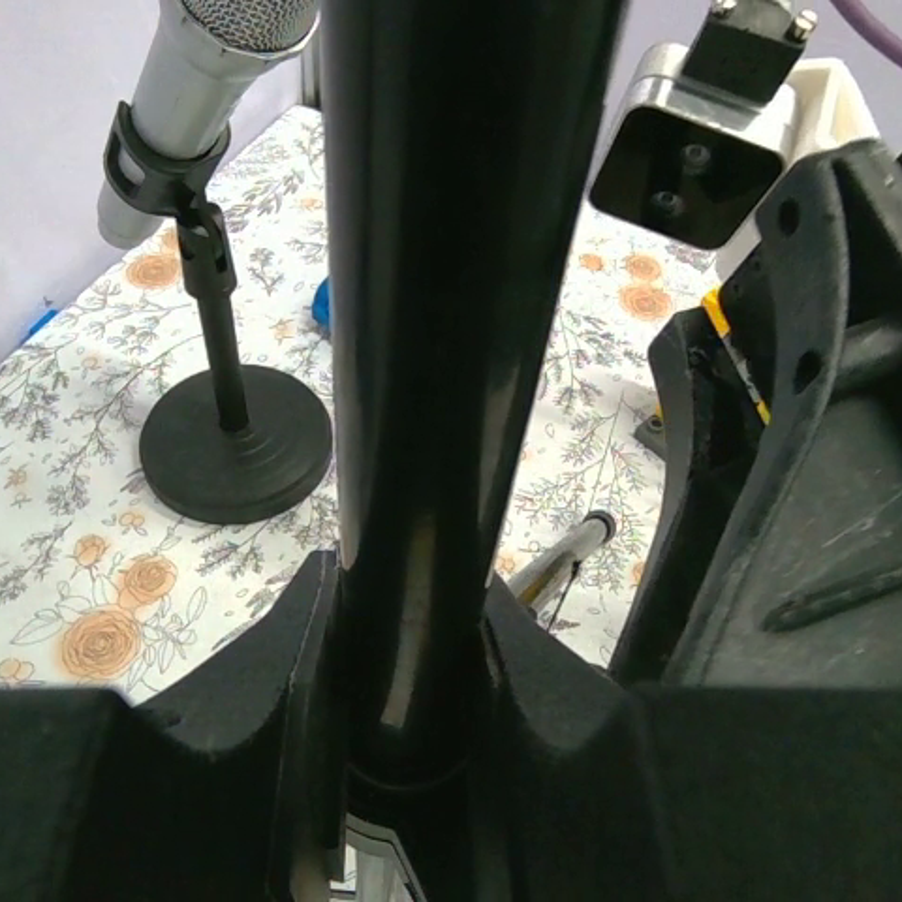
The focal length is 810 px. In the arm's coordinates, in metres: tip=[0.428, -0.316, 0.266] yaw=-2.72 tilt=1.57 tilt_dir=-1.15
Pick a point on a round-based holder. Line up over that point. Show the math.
Round-based holder: at (230, 478)
Going straight down, the gripper lands at: (385, 881)
Gap right in the picture: about -0.092 m
Gap up in the picture: about 0.200 m
Picture right, in the arm's axes = (cos(yaw), sin(yaw)) = (cos(-2.72), sin(-2.72)) = (-0.912, -0.409)
Picture up, in the arm's axes = (-sin(yaw), cos(yaw)) = (0.409, -0.912)
Move = gap right * picture right + gap up * picture up = -0.092 * (-0.912, -0.409) + 0.200 * (0.409, -0.912) = (0.166, -0.145) m
Goal = tip + move = (0.428, -0.316) + (0.166, -0.145) = (0.594, -0.461) m
Distance to move = sqrt(0.166^2 + (-0.145)^2) = 0.220 m
Already lined up (within 0.02 m)? 0.220 >= 0.02, so no
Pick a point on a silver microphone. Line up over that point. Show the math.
Silver microphone: at (235, 47)
Going straight down, the gripper lands at: (385, 881)
Gap right in the picture: about -0.053 m
Gap up in the picture: about 0.164 m
Picture right, in the arm's axes = (cos(yaw), sin(yaw)) = (cos(-2.72), sin(-2.72)) = (-0.912, -0.409)
Picture up, in the arm's axes = (-sin(yaw), cos(yaw)) = (0.409, -0.912)
Move = gap right * picture right + gap up * picture up = -0.053 * (-0.912, -0.409) + 0.164 * (0.409, -0.912) = (0.115, -0.128) m
Goal = tip + move = (0.428, -0.316) + (0.115, -0.128) = (0.543, -0.444) m
Distance to move = sqrt(0.115^2 + (-0.128)^2) = 0.172 m
Already lined up (within 0.02 m)? 0.172 >= 0.02, so no
